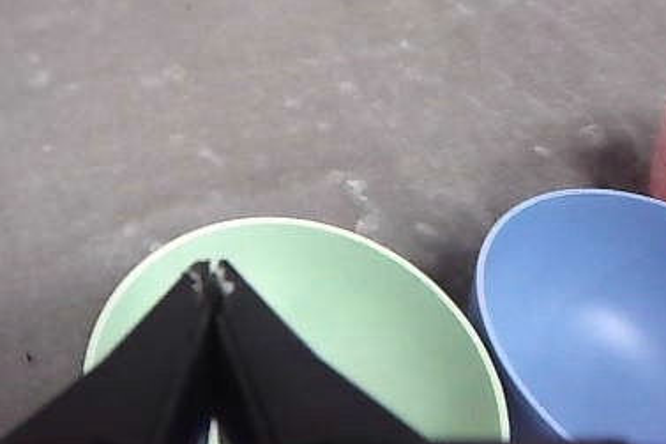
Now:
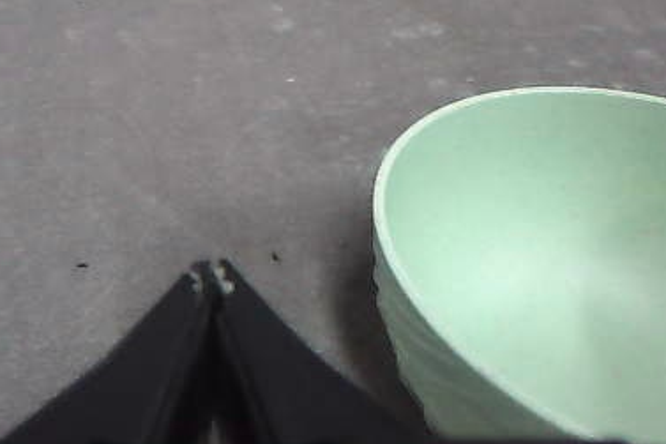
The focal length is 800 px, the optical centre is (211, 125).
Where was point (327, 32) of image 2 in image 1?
[80, 84]
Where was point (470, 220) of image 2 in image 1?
hidden
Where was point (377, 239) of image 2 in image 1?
hidden
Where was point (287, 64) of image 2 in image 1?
[42, 129]
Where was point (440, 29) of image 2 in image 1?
[182, 72]
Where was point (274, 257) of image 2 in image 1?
[28, 357]
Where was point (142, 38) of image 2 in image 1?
out of view
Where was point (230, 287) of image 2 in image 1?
on the gripper
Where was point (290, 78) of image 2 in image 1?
[45, 147]
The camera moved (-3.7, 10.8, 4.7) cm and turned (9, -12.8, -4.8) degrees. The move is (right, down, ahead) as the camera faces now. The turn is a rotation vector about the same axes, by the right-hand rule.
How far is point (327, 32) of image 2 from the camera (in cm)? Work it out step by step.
In image 1: (80, 84)
Lens distortion: small
With the camera's turn undone = (80, 84) rotated by (-9, 12.8, 4.8) degrees = (259, 207)
Parallax in y = 207 − 32 = 175 px
Pixels from centre = 207 − 125 = 82 px
Depth = (focal length × move down − pixels from centre × move ahead) ÷ parallax = (800 × 10.8 − 82 × 4.7) ÷ 175 = (8640 − 385.4) ÷ 175 = 8254.6 ÷ 175 = 47.2 cm
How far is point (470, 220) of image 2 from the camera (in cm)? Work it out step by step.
In image 1: hidden, so can't triangulate
Depth by eye ≈ 27.2 cm
